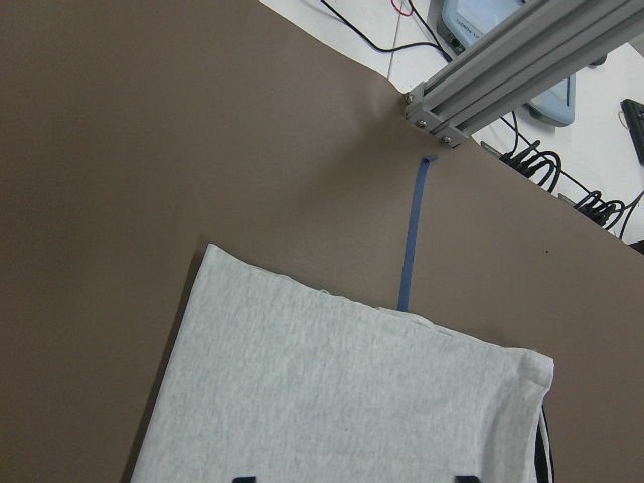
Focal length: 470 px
1. How far does the camera sit from the aluminium post located at (503, 60)?
Around 36.7 centimeters.
2. Based on this photo, what's the distance between the shirt located at (332, 393) and the aluminium post located at (503, 60)?
Around 28.7 centimeters.
3. Between pixel (551, 432) and the shirt located at (332, 393), which is further from where the shot was taken?
Pixel (551, 432).
4. Please compare pixel (60, 420) and pixel (268, 414) and say which is nearer to the camera.
Pixel (60, 420).
5. I want to know how far pixel (30, 452) is from the camera.
Around 23.6 centimeters.
6. How far is pixel (533, 92) away from pixel (268, 414)?
Around 32.1 centimeters.
7. Depth estimate for pixel (533, 92), please.
Around 37.9 centimeters.
